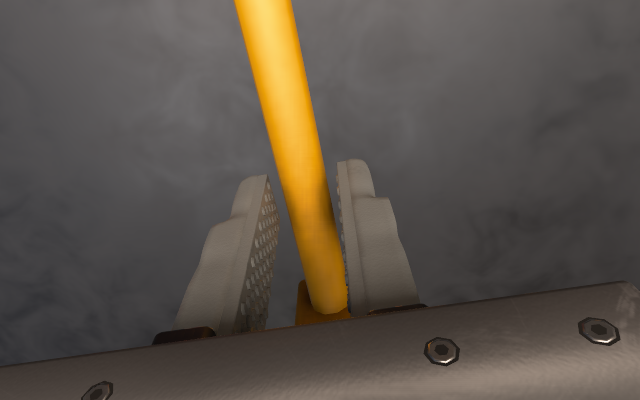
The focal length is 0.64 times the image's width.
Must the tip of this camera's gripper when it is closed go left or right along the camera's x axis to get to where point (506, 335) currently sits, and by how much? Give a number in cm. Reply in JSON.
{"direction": "right", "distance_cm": 3.0}

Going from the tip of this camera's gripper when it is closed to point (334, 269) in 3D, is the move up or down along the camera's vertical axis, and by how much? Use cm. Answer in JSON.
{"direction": "down", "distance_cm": 2.9}

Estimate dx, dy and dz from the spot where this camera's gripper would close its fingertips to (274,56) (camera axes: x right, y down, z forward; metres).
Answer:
(-0.008, -0.037, -0.035)

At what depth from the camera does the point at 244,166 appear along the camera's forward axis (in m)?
0.373

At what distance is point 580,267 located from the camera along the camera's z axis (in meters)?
0.437

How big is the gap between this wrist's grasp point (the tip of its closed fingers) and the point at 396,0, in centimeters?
21.8

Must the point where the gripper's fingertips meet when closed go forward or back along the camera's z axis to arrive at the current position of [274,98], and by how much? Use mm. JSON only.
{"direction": "back", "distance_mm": 29}

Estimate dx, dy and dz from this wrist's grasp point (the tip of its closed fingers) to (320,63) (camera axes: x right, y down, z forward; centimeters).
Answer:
(0.5, -10.4, 17.6)

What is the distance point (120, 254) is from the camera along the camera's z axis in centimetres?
42.1

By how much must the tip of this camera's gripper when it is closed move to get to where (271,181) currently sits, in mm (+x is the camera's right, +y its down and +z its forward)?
(-40, -14, 228)

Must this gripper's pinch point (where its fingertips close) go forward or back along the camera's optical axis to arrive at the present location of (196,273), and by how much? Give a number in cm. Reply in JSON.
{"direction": "back", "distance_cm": 4.8}

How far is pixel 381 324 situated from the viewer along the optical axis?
0.063m

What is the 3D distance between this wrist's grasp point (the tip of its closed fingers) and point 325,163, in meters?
0.222

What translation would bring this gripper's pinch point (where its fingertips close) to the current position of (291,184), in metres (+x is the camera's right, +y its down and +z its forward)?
(-0.005, -0.002, -0.016)

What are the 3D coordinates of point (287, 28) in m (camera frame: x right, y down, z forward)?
(-0.009, -0.048, 0.117)

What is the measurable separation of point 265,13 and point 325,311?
106 millimetres

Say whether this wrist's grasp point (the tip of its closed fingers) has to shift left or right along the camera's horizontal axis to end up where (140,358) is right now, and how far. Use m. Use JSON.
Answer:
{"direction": "left", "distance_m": 0.024}

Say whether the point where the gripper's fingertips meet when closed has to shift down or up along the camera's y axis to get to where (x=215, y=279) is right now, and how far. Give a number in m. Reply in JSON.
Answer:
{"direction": "down", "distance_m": 0.022}
